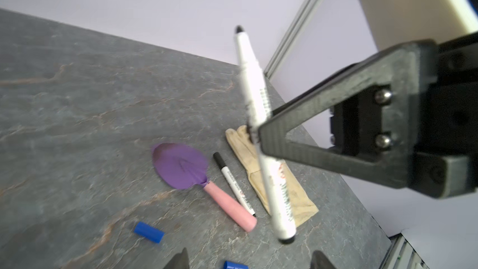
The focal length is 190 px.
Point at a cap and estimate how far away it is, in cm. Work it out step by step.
Location: (143, 230)
Endpoints: (135, 226), (162, 238)
Apparent size = √((162 - 135)² + (238 - 226)²) = 30 px
Real size ≈ 3.5 cm
Depth = focal length × real size / apparent size = 190 × 3.5 / 30 = 22.2 cm
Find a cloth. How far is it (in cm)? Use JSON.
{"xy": [304, 207], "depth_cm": 41.3}
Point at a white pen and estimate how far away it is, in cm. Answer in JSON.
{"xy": [252, 78], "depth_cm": 10.2}
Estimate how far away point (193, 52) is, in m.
0.586
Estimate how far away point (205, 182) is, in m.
0.299
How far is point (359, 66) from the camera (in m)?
0.094
